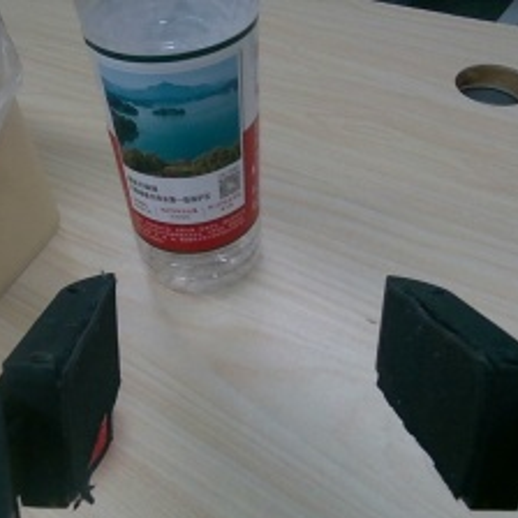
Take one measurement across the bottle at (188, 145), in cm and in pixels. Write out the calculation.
True span ≈ 5.6 cm
Endpoints: (112, 145), (257, 145)
Span in the image = 257 − 112 = 145 px
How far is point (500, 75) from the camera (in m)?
0.351
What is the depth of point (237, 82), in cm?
16.9
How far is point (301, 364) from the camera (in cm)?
22.6
